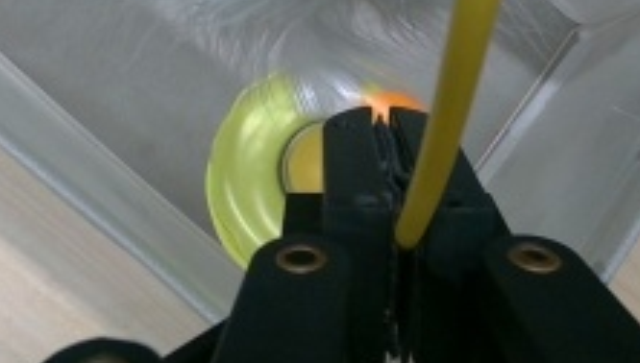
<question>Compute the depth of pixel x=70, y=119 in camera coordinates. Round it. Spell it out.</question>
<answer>Thirty-nine centimetres</answer>
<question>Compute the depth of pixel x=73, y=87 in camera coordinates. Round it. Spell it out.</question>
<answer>Thirty-nine centimetres</answer>
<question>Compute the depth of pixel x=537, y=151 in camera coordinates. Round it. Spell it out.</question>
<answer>Thirty-six centimetres</answer>
